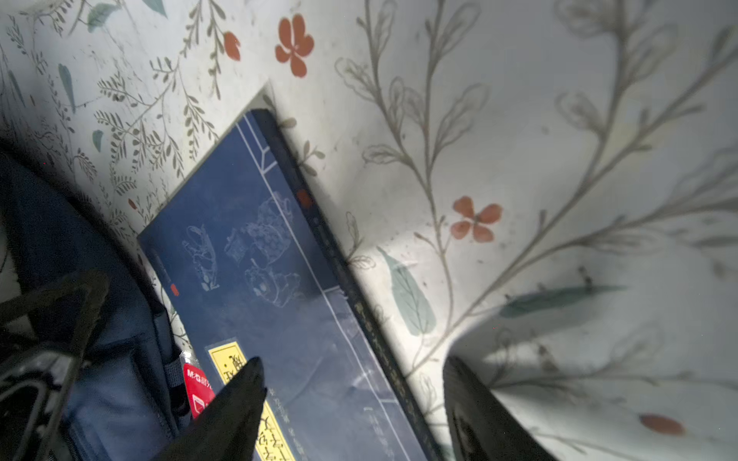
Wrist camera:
required lateral move for the navy booklet: Left
Up/down to aim the fingers at the navy booklet (camera frame): Up
camera-to-navy booklet distance: 117 millimetres
